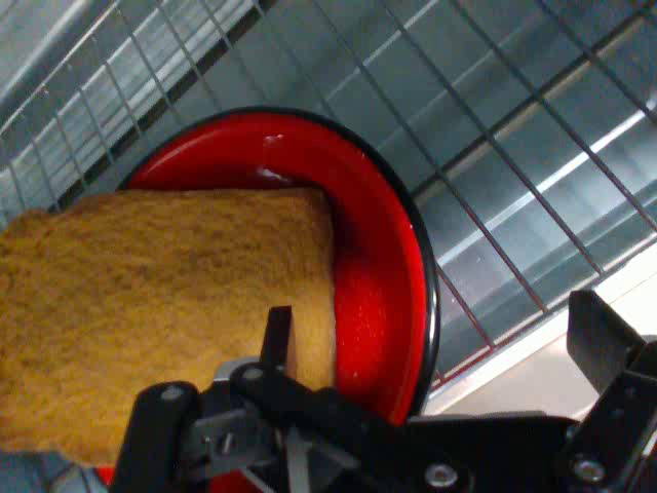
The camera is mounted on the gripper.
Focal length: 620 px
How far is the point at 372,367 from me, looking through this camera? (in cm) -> Roughly 24.4 centimeters.
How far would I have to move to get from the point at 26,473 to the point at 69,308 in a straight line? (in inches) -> About 5.5 inches apart.
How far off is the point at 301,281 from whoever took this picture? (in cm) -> Somewhere near 25.0 centimeters.
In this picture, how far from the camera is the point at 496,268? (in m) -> 0.262 meters from the camera.
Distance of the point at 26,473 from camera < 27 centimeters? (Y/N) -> N
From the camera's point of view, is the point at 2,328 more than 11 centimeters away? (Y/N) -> Y
